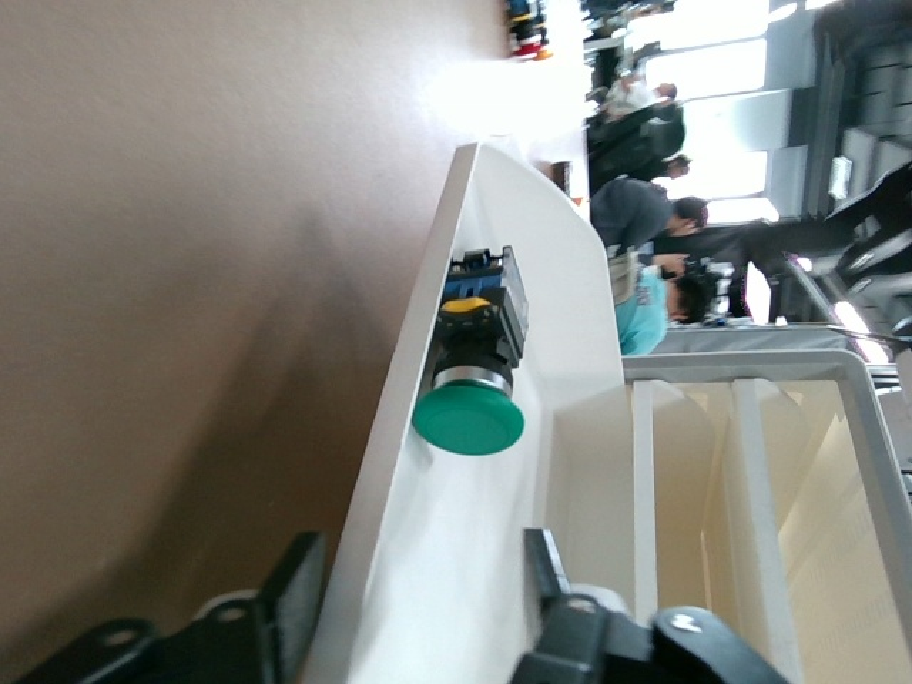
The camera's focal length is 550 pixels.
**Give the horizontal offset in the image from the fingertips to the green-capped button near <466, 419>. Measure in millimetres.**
Maybe 12 millimetres to the right.

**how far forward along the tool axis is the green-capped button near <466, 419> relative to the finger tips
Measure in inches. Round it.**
Looks like 1 inch.

